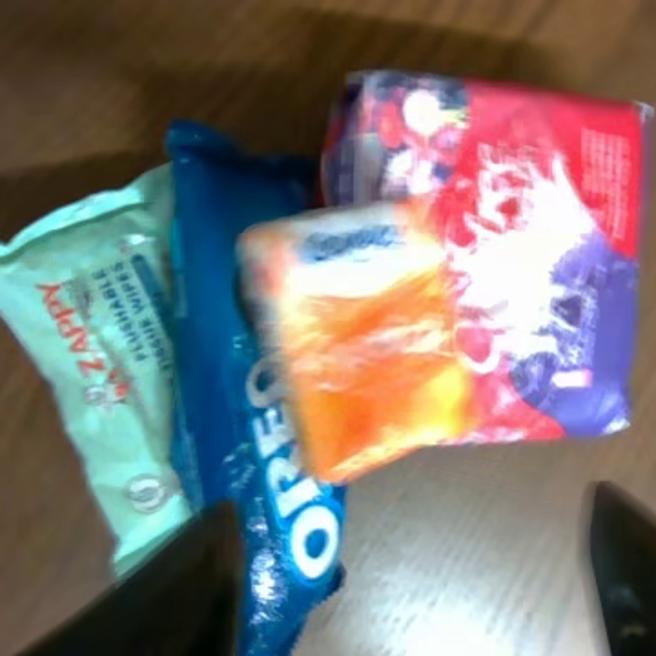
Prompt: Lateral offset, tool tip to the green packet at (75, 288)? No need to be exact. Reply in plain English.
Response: Roughly 10 centimetres to the left for the green packet at (75, 288).

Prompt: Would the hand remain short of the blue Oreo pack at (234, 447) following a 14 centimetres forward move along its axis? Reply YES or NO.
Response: NO

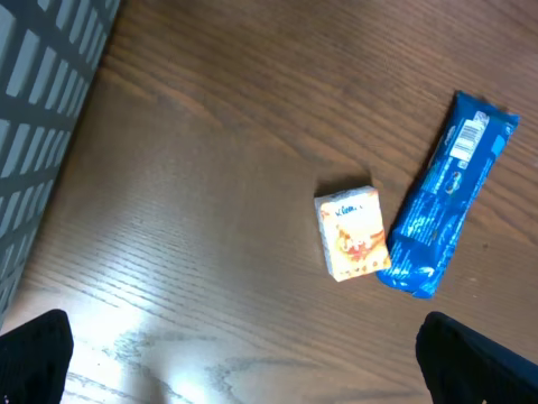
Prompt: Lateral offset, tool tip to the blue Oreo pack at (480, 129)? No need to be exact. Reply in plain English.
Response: Roughly 21 centimetres to the right for the blue Oreo pack at (480, 129).

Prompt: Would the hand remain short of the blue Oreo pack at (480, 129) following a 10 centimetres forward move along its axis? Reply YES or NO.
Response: YES

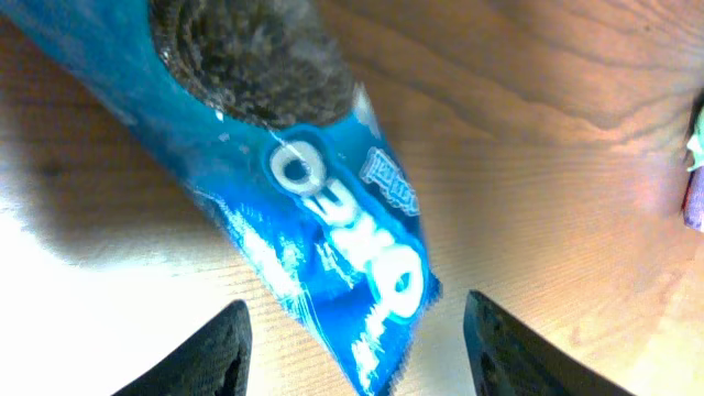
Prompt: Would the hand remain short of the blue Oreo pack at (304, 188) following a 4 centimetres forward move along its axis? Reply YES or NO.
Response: NO

